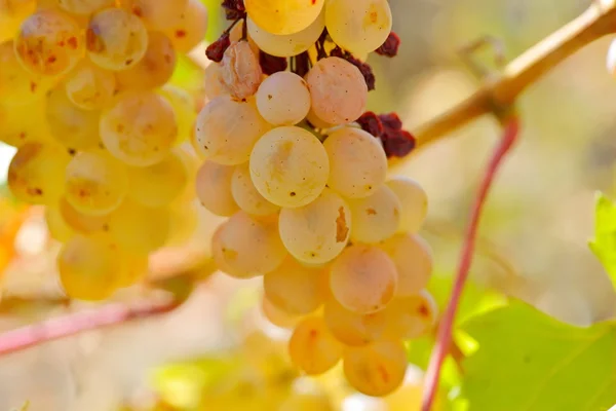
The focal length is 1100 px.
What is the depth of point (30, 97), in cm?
27.5
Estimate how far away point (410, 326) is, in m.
0.270
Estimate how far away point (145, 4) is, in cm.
25.8
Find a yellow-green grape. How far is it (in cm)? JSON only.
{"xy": [290, 166], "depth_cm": 22.1}
